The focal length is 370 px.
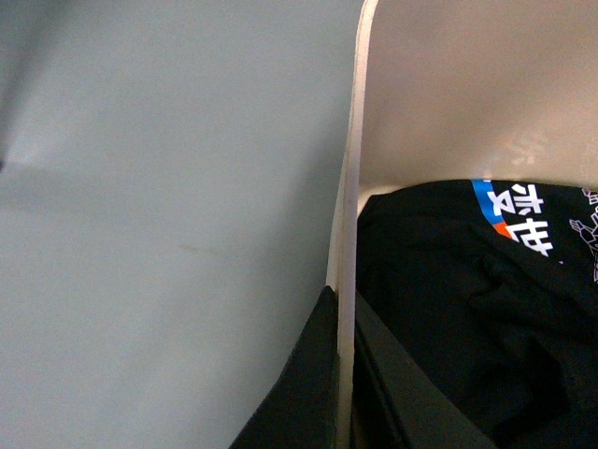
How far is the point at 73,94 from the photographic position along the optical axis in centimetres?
40.7

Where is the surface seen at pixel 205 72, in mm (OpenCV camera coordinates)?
(-104, -174, 411)

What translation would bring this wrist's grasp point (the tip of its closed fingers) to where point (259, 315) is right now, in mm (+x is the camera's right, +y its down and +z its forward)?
(-46, 59, 237)

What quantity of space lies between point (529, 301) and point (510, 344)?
34mm

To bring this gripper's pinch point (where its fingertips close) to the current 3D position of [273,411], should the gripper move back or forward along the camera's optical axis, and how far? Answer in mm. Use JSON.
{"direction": "back", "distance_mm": 42}

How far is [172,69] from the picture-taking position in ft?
1.356

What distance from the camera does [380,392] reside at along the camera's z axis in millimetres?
65

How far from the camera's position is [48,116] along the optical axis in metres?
0.400

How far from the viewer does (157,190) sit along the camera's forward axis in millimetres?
375

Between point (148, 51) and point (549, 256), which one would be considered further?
point (148, 51)

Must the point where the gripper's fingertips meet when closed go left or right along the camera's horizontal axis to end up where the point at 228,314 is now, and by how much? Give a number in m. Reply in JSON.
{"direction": "left", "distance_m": 0.074}

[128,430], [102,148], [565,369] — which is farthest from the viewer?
[102,148]

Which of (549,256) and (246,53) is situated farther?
(246,53)

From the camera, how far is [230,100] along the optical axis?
40.1cm

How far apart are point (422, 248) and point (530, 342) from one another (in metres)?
0.095

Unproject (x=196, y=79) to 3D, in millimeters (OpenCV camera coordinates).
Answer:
(-112, -166, 409)

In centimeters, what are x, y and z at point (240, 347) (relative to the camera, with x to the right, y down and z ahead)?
(-5.2, 10.5, 33.2)

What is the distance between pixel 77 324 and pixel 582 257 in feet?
1.393

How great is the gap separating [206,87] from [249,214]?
6.11 inches

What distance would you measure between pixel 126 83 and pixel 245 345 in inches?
12.23

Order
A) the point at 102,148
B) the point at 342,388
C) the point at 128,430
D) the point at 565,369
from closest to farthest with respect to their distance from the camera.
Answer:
1. the point at 342,388
2. the point at 565,369
3. the point at 128,430
4. the point at 102,148

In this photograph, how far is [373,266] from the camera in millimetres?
281

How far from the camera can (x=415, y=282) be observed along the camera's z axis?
274 millimetres

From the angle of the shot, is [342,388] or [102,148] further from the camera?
[102,148]

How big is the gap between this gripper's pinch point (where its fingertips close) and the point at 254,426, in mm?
49

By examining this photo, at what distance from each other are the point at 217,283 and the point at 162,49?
0.278 metres

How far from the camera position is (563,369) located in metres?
0.243
